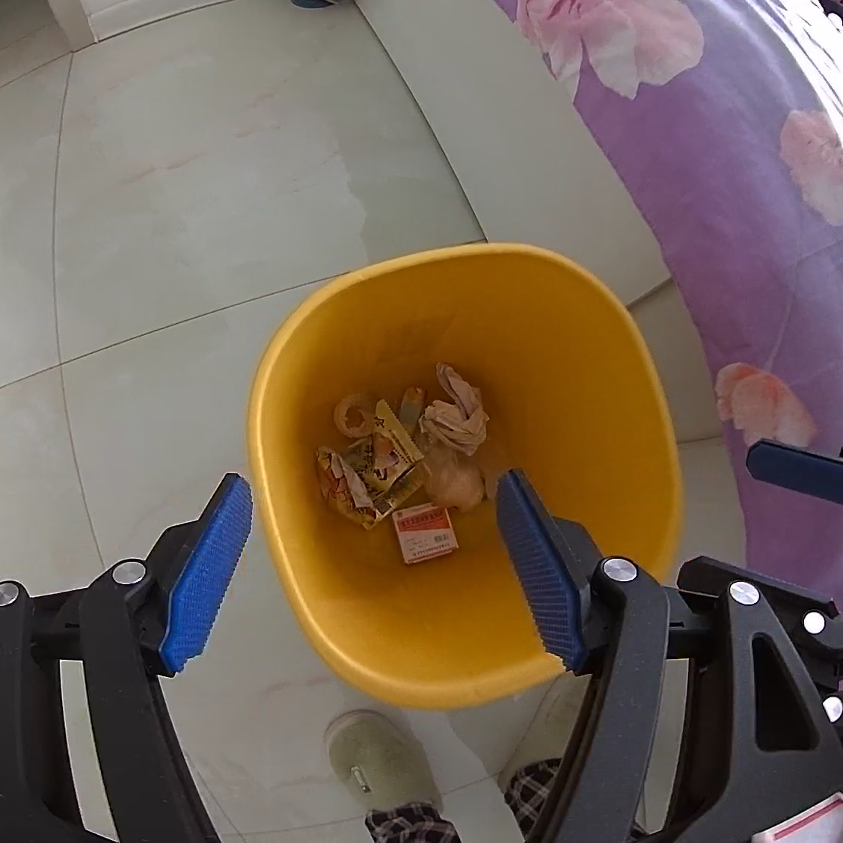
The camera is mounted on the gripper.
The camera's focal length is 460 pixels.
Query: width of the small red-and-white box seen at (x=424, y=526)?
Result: 4.9 cm.
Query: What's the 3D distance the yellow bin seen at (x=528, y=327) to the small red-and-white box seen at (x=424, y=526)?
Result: 20.4 cm.
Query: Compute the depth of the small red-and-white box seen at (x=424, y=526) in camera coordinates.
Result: 38.9 cm.
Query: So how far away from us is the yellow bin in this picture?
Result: 29.1 cm.
